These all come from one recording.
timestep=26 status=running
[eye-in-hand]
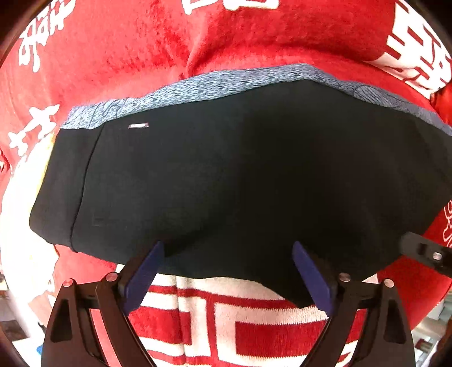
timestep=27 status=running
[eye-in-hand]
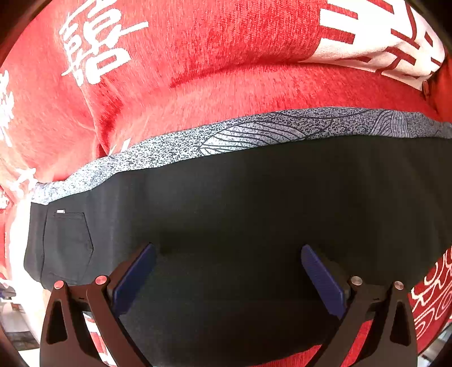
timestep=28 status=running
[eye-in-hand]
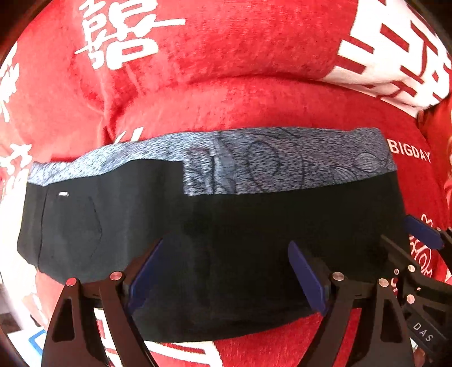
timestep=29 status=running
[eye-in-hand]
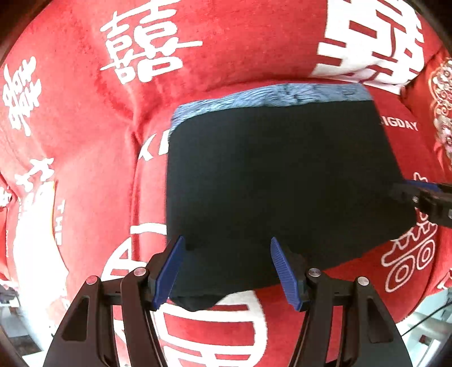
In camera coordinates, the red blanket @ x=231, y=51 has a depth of 199 mm.
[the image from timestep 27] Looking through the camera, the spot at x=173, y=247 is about 114 mm away.
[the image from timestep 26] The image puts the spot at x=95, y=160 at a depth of 134 mm.
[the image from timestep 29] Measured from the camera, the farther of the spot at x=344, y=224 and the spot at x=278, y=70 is the spot at x=278, y=70.
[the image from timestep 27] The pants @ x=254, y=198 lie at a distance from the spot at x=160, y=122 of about 150 mm.
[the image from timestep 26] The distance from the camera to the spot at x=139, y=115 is 145 mm.
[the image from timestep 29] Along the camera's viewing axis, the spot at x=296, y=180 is 140 mm out.
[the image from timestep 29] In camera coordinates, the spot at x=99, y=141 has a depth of 300 mm.
